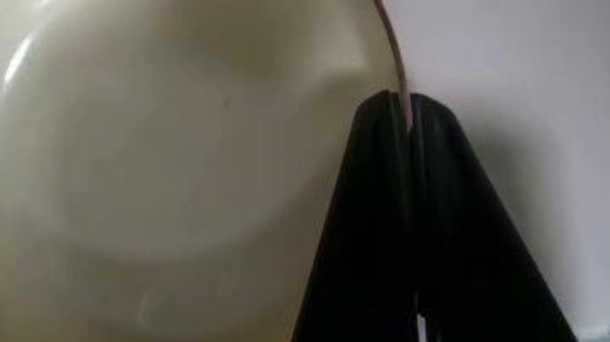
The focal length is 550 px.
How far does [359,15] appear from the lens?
0.133 metres

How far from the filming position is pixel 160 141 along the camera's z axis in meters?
0.160

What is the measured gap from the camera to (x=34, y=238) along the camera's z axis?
0.162 metres

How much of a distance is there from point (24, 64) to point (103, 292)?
7.1 centimetres

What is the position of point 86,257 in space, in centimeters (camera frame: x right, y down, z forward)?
(-6.0, 2.3, 16.1)

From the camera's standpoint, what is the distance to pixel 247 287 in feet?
0.501

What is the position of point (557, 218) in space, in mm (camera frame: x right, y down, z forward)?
(62, 12, 131)

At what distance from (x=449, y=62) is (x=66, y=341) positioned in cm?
12.6

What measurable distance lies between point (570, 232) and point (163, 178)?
0.358 ft

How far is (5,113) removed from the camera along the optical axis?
16.7 cm

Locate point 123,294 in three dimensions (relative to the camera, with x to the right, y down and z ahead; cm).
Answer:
(-4.9, 3.3, 15.8)

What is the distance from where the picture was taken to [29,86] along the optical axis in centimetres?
16.8

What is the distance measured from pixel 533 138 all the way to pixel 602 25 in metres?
0.035

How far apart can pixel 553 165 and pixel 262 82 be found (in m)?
0.080

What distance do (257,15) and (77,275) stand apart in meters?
0.087

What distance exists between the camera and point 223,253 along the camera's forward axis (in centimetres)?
15.5

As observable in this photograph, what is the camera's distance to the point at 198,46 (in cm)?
15.7

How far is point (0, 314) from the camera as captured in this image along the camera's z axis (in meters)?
0.155
